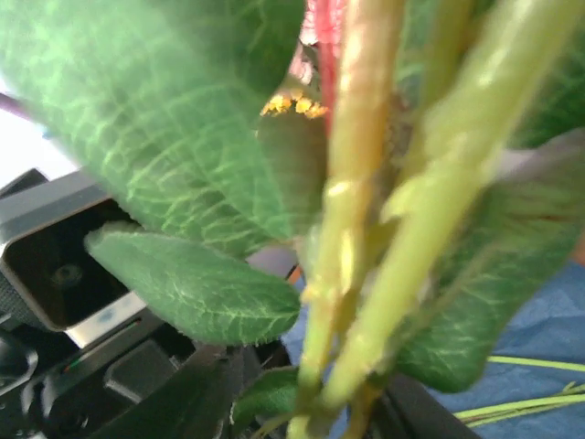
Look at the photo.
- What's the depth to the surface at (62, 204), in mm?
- 110 mm
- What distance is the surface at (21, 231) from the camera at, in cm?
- 10.2 cm
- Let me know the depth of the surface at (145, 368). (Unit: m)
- 0.126 m
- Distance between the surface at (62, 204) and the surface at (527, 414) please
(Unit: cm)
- 48.2 cm
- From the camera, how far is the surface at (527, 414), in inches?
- 15.2 in
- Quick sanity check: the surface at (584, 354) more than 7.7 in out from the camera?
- yes
